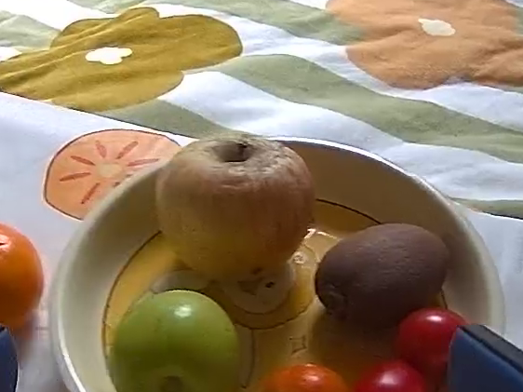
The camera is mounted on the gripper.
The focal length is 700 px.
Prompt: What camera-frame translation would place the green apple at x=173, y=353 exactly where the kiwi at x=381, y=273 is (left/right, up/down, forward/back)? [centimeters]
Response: right: 8.6, then up: 2.4, then forward: 3.6

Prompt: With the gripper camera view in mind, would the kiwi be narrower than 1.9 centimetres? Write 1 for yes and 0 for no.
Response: 0

